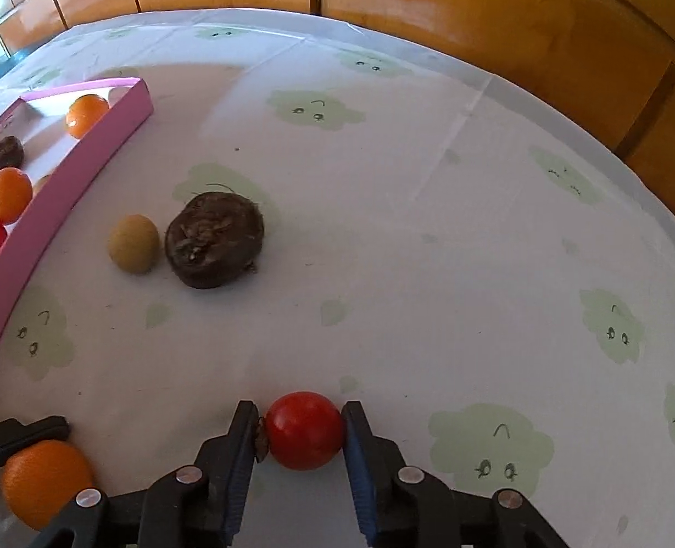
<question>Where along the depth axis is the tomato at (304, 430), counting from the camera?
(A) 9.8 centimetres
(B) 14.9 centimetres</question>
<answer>(A)</answer>
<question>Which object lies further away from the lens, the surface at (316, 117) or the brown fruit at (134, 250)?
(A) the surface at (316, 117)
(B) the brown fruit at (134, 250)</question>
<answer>(A)</answer>
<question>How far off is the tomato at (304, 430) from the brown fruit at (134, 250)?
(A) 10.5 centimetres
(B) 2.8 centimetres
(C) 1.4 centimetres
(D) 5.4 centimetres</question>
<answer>(A)</answer>
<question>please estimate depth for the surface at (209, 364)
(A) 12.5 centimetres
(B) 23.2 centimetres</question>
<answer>(A)</answer>
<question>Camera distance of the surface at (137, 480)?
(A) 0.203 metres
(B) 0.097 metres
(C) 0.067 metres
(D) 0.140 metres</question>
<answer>(B)</answer>
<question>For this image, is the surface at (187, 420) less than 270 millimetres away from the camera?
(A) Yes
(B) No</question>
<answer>(A)</answer>
